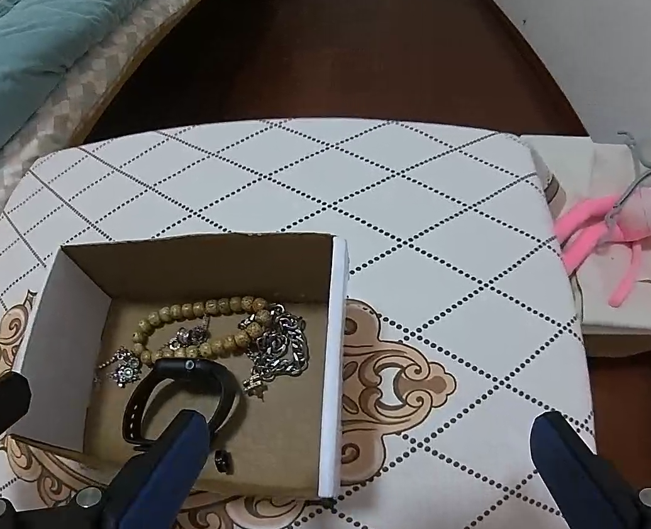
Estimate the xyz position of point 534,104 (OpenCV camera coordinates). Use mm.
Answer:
(654, -537, 1045)

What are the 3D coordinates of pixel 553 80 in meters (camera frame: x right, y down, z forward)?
(0.711, -0.623, 0.996)

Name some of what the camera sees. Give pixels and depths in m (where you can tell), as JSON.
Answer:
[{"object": "pink plush toy", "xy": [649, 209], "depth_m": 0.480}, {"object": "open cardboard box", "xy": [334, 354], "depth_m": 0.150}, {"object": "silver chain", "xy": [284, 348]}, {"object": "tan bead bracelet", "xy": [196, 313]}, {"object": "small dark ring", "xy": [222, 461]}, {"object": "black watch band", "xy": [177, 398]}]

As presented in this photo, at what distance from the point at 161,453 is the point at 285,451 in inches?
5.17

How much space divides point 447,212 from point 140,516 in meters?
0.262

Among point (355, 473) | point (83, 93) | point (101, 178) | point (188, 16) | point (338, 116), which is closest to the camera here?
point (355, 473)

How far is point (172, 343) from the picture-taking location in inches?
9.00

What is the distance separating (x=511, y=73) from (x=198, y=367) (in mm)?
1402

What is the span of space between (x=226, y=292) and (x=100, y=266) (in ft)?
0.274

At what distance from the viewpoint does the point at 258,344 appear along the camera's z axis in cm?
22.0

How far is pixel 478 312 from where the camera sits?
0.228 meters

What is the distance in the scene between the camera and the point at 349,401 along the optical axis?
0.678 ft

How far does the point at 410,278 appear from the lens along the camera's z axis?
9.62 inches

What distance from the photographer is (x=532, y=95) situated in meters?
1.073

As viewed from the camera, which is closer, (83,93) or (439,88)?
(83,93)

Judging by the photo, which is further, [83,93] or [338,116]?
[338,116]

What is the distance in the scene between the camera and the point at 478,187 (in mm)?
283

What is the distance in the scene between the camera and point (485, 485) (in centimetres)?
17.3
